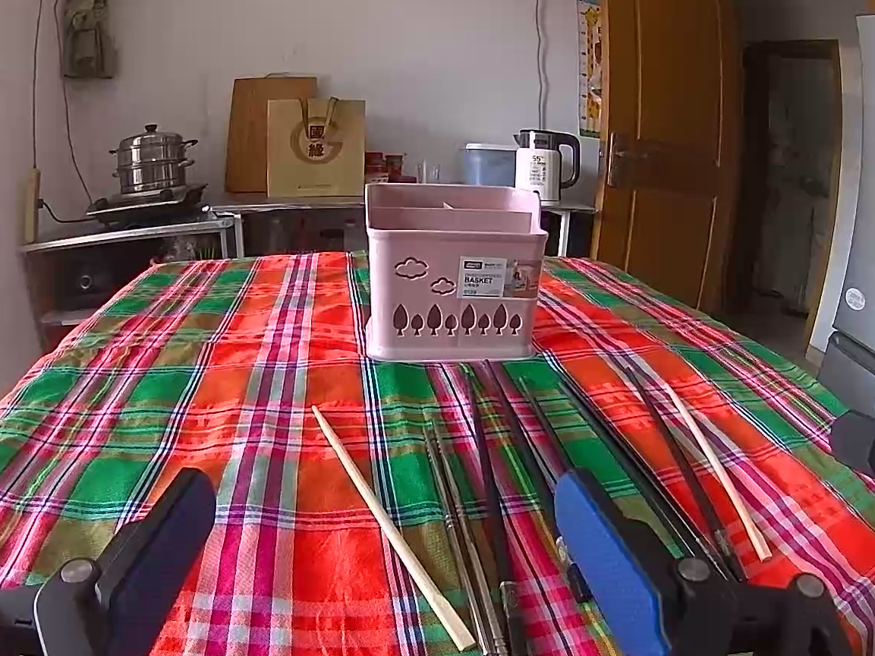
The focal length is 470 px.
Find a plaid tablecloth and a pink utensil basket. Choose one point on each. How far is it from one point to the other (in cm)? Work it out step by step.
Plaid tablecloth: at (256, 389), depth ≈ 33.5 cm
Pink utensil basket: at (454, 275), depth ≈ 36.7 cm
Offset across the image ≈ 17.4 cm
Depth offset = 36.7 − 33.5 = 3.2 cm
Distance = √(offset across the image² + depth offset²) = √(17.4² + 3.2²) = 17.7 cm
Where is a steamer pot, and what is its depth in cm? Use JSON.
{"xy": [154, 162], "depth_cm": 126.5}
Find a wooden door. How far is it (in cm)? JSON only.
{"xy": [659, 101], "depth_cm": 127.9}
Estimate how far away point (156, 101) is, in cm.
144.6
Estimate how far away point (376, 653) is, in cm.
15.2
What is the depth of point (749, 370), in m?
0.362
